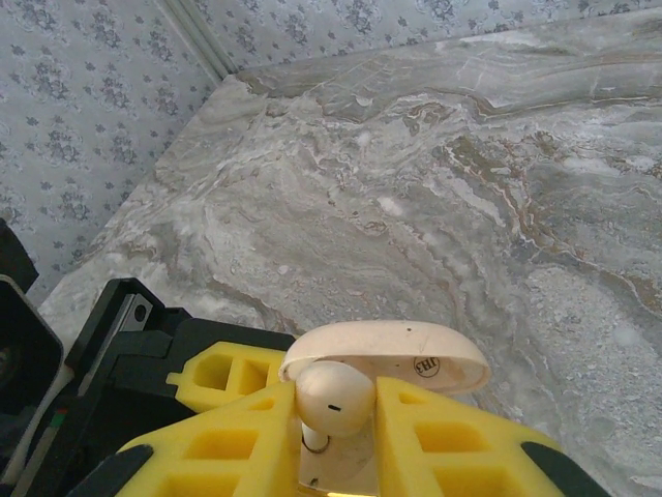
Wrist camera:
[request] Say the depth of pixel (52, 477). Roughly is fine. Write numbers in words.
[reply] One hundred two millimetres.
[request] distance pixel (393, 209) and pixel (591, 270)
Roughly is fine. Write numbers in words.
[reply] One hundred sixty-one millimetres.
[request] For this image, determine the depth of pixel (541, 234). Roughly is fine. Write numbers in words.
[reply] Two hundred eighty-eight millimetres.
